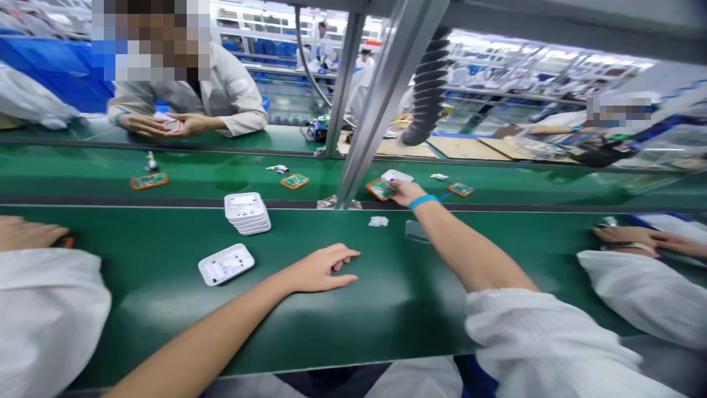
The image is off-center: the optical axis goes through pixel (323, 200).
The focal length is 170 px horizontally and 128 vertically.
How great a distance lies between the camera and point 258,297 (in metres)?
0.259

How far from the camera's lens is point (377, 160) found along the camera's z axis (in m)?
0.832

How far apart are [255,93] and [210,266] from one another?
90.4 cm

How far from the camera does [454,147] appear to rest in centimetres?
89.8

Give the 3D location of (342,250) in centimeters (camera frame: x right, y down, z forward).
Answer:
(3.6, 12.4, 32.5)

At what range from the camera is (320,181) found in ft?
2.789

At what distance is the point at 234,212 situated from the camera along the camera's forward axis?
34.5cm

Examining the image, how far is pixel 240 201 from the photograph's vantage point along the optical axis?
14.37 inches

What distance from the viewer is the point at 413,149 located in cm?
75.7

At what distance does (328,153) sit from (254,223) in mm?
462

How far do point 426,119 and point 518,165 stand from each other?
820 mm

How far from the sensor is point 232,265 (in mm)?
335

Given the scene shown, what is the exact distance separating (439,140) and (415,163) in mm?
330

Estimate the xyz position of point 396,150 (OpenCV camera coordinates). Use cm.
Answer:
(30.1, -27.2, 71.9)

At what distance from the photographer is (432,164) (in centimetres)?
83.0

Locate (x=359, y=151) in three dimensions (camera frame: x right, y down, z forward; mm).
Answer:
(62, -110, 302)
